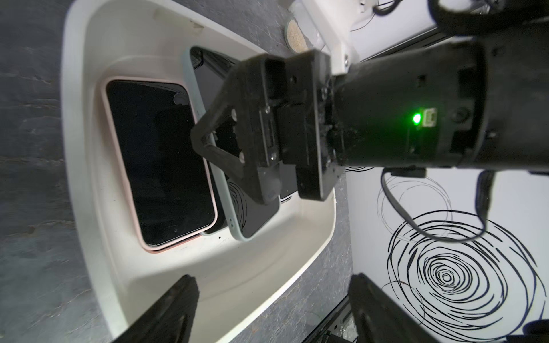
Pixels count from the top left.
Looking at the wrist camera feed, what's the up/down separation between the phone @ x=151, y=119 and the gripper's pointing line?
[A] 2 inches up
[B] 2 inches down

A

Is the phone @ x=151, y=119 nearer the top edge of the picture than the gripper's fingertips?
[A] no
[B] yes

B

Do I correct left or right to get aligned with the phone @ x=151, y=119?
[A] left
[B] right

A

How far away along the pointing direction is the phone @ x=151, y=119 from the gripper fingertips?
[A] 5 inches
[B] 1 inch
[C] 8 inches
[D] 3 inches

A

